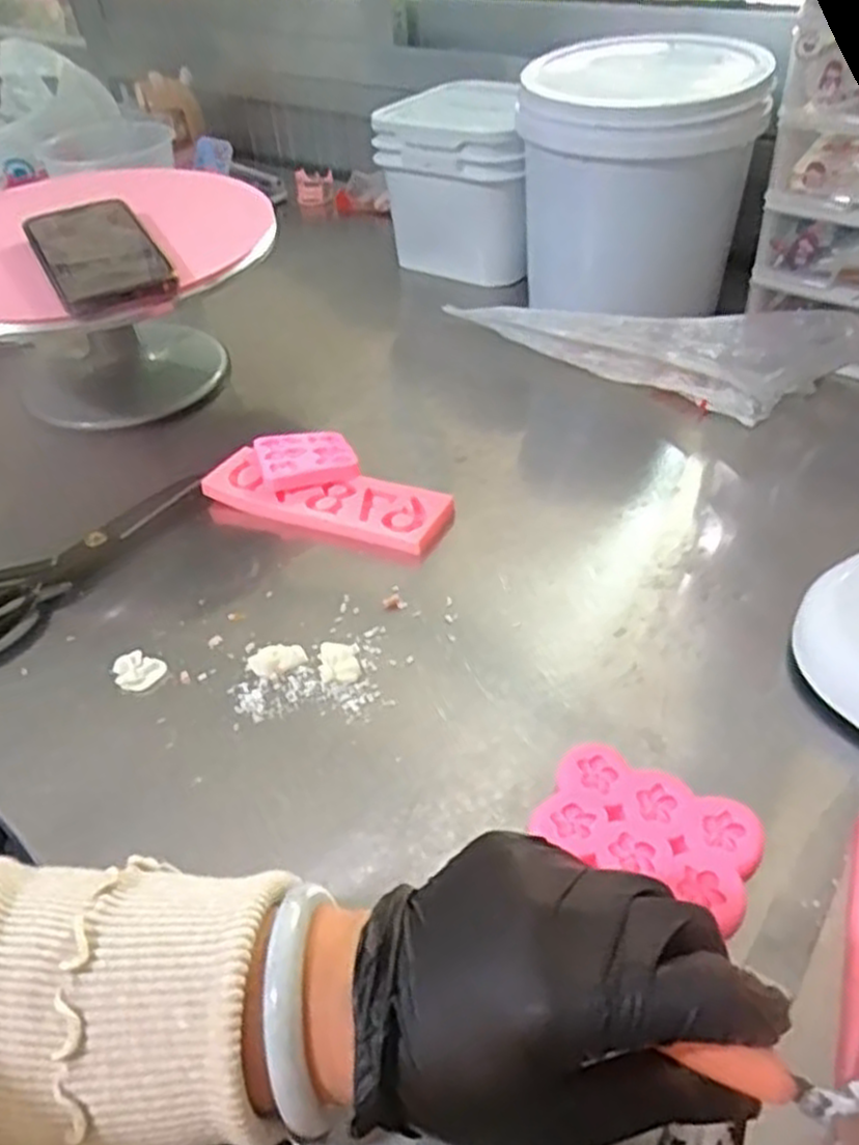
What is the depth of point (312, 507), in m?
0.561
